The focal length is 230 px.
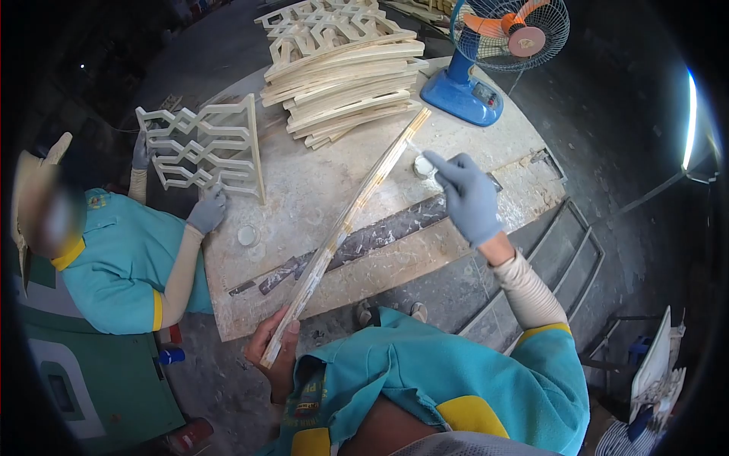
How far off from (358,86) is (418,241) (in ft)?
1.361

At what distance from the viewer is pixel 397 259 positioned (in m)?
0.578

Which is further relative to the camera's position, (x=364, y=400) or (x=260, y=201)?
(x=260, y=201)

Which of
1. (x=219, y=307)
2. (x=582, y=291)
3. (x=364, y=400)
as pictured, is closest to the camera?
(x=364, y=400)

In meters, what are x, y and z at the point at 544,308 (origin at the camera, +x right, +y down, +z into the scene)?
(0.267, 0.116, 0.269)

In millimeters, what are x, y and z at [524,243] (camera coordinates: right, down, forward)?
(1087, 76, 1371)

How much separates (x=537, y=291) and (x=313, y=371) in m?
0.340

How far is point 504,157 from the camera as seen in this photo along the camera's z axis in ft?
2.107

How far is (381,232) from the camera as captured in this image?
602mm

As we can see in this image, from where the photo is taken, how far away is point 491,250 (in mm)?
282

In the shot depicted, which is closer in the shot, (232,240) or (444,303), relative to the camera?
(232,240)

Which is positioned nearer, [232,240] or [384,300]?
[232,240]

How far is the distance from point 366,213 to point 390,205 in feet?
0.220

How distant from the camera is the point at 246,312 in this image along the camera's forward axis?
0.566 meters

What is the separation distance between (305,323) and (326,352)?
120.5 centimetres

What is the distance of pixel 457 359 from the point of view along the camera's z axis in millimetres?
226

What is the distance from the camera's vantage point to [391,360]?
24.7cm

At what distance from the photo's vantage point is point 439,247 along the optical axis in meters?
0.575

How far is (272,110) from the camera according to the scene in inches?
28.19

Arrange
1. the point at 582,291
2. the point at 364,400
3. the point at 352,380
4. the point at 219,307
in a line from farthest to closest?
the point at 582,291, the point at 219,307, the point at 352,380, the point at 364,400

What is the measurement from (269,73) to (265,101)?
91 mm

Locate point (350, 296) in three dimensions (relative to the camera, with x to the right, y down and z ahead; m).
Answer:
(-0.045, 0.156, 0.550)

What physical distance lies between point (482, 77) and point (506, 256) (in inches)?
33.73
